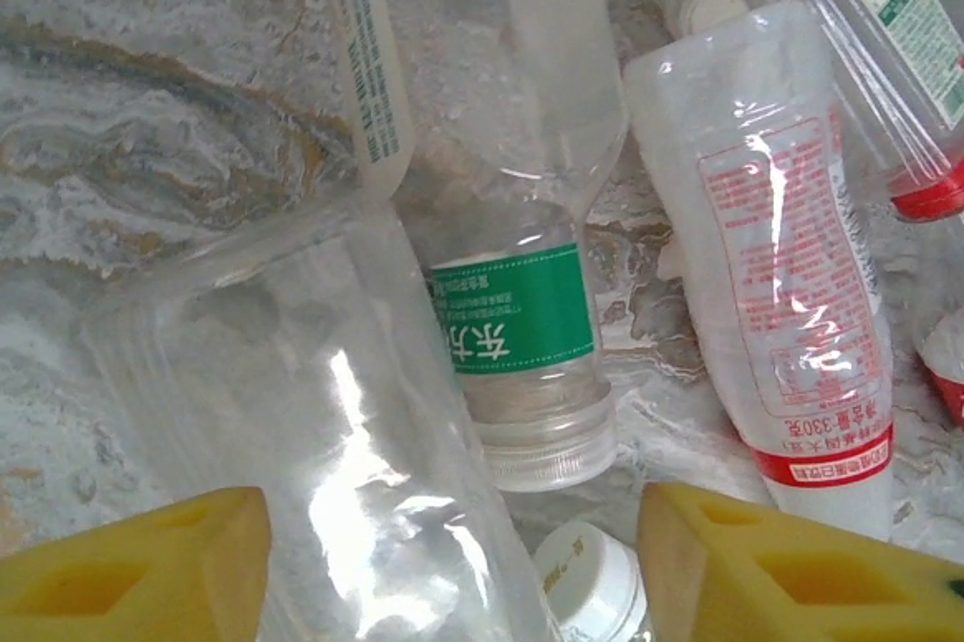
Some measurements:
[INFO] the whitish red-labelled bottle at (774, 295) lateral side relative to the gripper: Right
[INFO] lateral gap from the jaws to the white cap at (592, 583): 3.5 centimetres to the right
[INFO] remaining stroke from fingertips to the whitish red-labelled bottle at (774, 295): 9.6 centimetres
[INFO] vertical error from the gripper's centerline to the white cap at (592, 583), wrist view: 6.6 centimetres down
